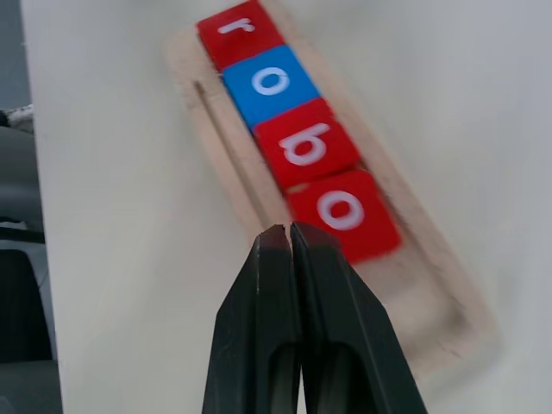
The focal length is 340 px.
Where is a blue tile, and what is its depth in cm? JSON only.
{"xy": [269, 84], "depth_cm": 14.0}
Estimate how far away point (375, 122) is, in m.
0.15
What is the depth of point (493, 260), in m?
0.12
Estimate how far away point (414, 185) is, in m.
0.13
